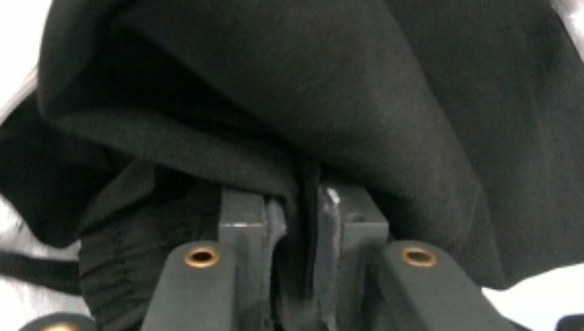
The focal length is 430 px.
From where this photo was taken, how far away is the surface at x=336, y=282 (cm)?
7.7 centimeters
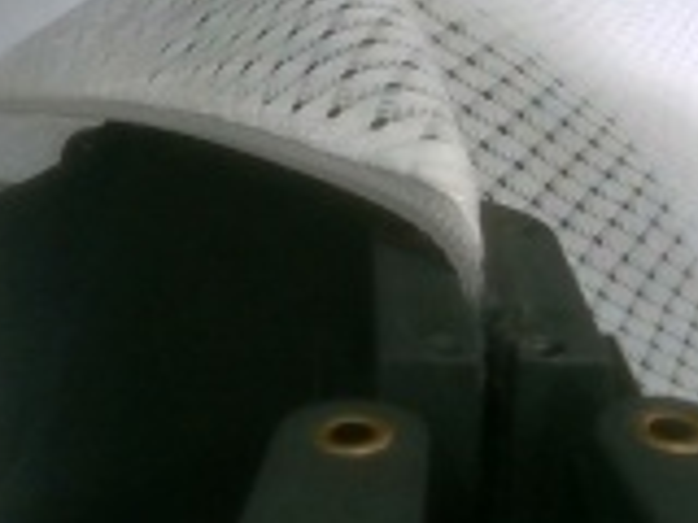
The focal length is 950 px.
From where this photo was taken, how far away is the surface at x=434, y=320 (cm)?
8.6 centimeters
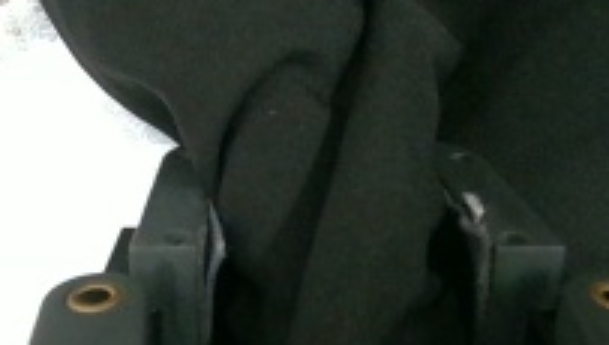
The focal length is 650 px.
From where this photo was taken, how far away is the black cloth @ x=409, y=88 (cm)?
8.8 centimeters
